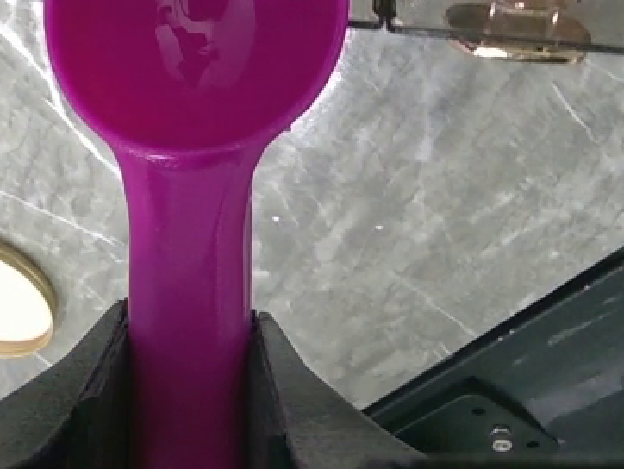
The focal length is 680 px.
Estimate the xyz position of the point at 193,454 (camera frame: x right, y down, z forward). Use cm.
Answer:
(-2.1, 3.9, 11.9)

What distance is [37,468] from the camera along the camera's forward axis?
61mm

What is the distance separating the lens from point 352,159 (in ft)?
0.896

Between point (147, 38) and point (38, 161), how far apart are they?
185mm

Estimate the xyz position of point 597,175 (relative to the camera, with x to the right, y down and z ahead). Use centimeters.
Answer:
(10.7, -2.3, 27.2)

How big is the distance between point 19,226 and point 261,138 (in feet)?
0.765

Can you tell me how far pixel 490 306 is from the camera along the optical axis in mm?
321

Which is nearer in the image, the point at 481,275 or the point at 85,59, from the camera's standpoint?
the point at 85,59

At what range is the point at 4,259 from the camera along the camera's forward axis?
31.1 centimetres

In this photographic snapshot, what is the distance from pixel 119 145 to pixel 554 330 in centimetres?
26.2

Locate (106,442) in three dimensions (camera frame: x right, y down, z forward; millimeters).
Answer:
(-29, 30, 92)

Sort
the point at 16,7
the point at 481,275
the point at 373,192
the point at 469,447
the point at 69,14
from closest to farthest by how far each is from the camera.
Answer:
the point at 69,14, the point at 16,7, the point at 373,192, the point at 481,275, the point at 469,447

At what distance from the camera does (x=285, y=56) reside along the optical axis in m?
0.118

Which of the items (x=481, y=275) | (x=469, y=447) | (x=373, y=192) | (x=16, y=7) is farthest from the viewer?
(x=469, y=447)

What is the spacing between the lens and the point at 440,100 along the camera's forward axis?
255mm

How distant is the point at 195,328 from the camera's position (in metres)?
0.119

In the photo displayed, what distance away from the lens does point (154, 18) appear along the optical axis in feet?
0.396

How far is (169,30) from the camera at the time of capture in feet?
0.398

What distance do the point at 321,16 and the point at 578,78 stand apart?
6.21 inches

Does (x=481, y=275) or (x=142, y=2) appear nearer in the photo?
(x=142, y=2)

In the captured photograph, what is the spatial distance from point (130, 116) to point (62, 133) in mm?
174

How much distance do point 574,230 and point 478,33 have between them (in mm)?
142

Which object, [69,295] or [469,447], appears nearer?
[69,295]
